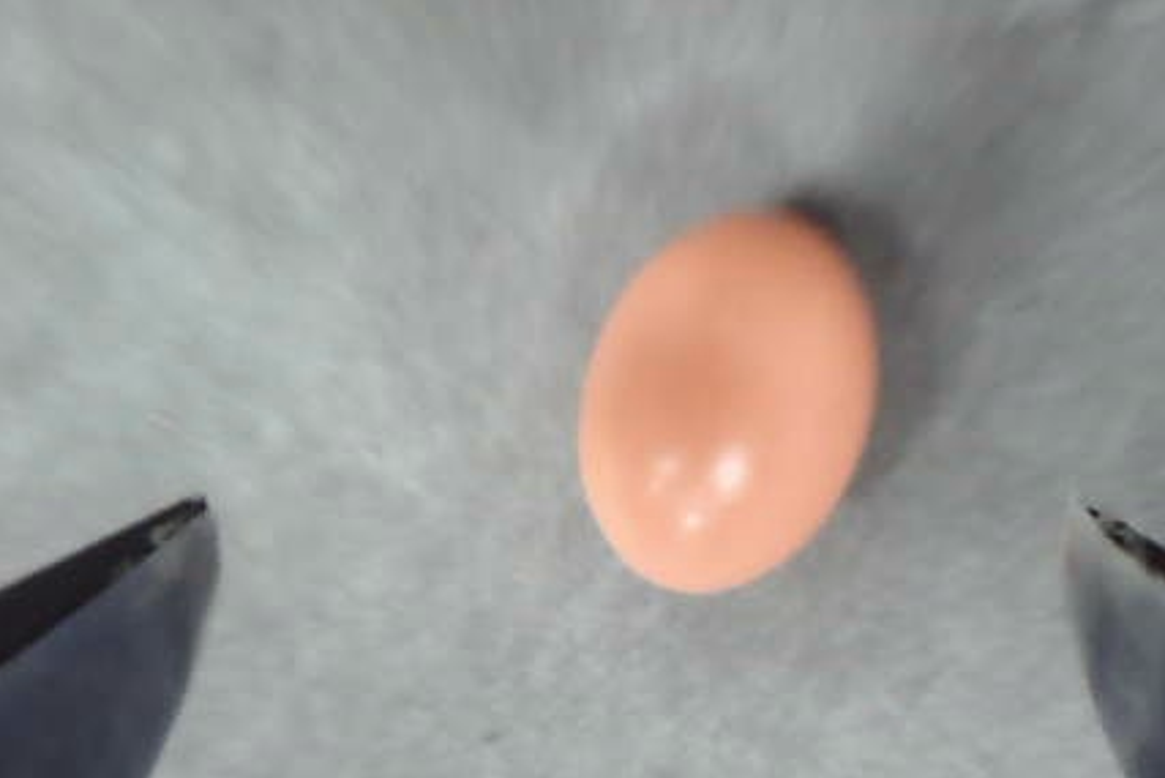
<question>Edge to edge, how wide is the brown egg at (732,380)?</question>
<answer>0.044 meters</answer>
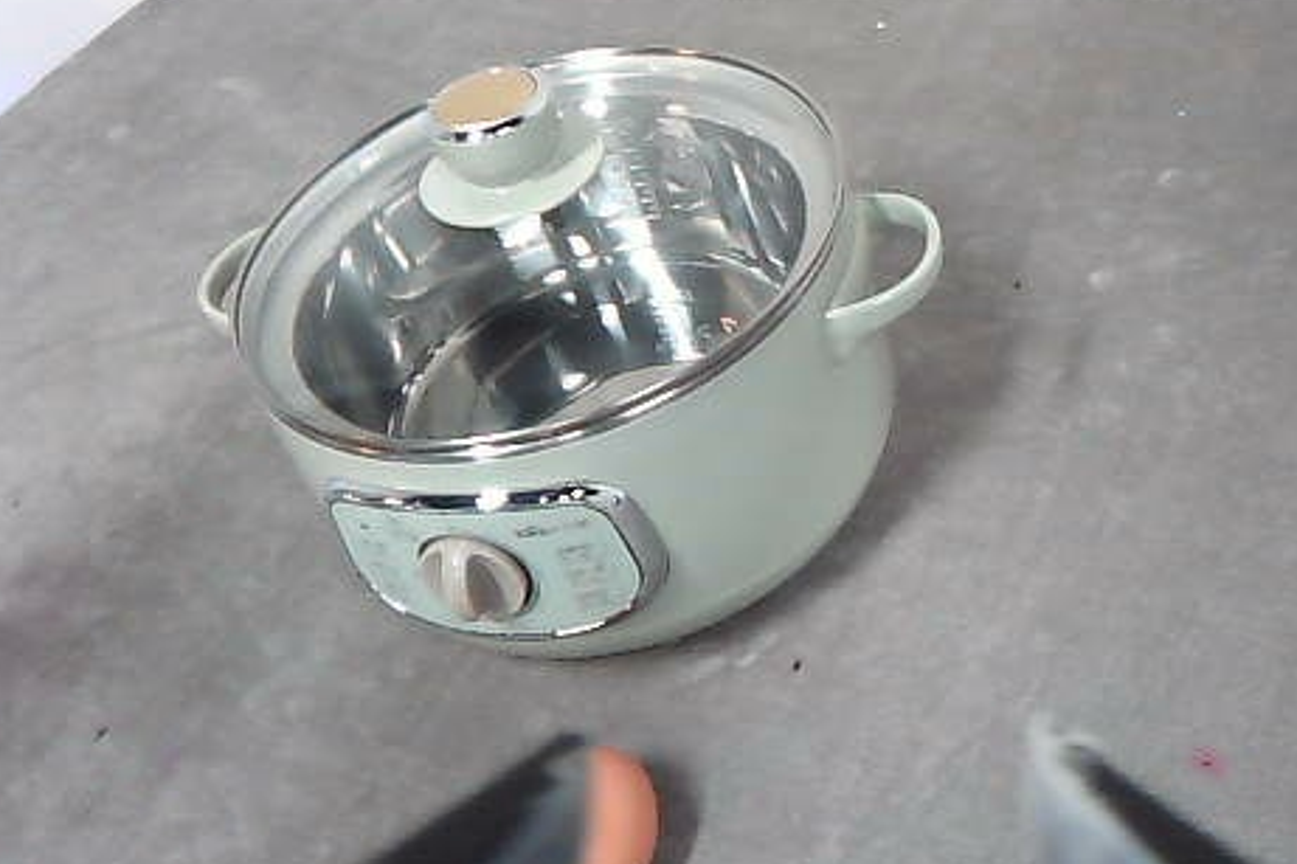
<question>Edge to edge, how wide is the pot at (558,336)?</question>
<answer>0.219 meters</answer>
